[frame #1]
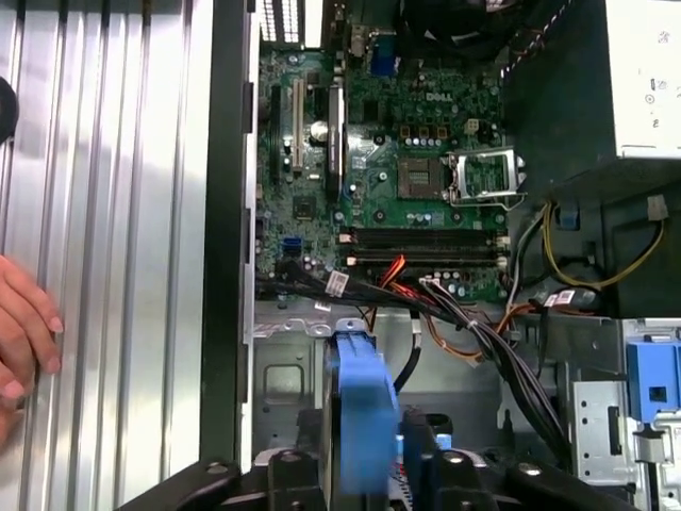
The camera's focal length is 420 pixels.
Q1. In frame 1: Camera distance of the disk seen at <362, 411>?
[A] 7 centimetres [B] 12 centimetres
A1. [B] 12 centimetres

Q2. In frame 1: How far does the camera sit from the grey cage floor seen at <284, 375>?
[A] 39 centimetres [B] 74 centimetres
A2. [A] 39 centimetres

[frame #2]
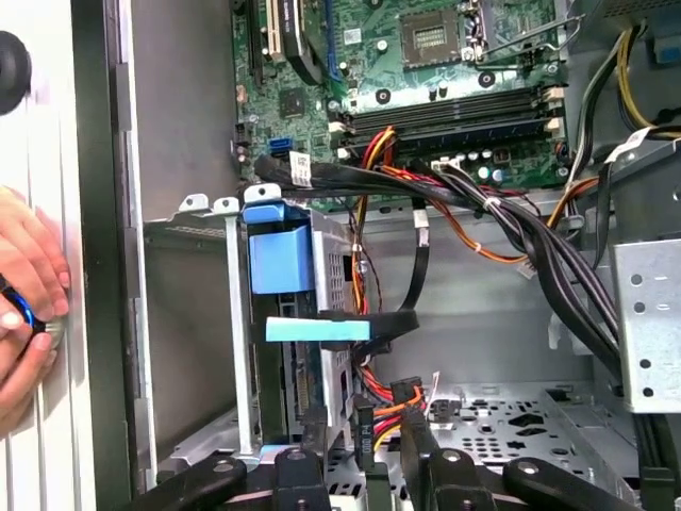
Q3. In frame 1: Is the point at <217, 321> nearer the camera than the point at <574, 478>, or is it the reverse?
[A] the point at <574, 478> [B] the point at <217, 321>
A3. [A] the point at <574, 478>

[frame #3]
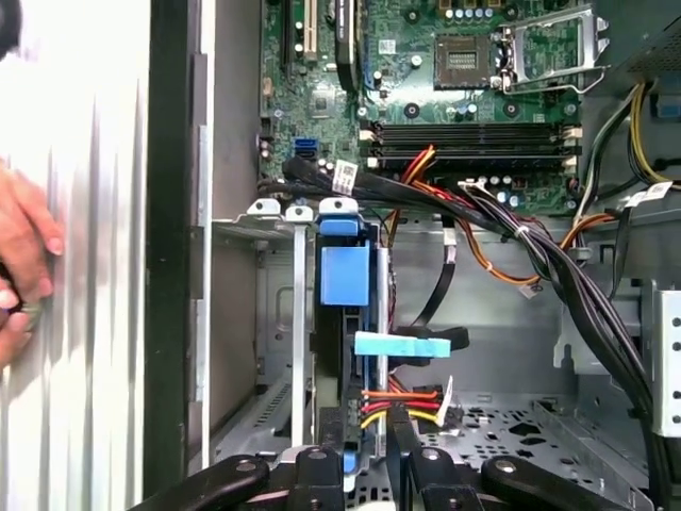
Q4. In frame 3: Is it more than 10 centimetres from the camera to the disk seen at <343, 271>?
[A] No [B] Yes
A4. [B] Yes

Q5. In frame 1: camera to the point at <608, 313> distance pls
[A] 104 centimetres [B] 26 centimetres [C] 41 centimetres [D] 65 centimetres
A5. [C] 41 centimetres

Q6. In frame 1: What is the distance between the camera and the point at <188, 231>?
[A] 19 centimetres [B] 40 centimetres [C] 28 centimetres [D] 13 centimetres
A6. [B] 40 centimetres

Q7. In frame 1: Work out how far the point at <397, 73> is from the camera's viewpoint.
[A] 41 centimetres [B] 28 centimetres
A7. [A] 41 centimetres

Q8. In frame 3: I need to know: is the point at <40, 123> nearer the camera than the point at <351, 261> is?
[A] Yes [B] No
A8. [B] No

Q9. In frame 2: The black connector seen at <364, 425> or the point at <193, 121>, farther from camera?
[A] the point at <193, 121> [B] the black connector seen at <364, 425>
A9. [A] the point at <193, 121>

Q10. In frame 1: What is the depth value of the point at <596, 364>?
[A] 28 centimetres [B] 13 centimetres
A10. [A] 28 centimetres

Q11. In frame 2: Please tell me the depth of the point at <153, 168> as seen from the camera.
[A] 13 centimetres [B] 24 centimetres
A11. [B] 24 centimetres

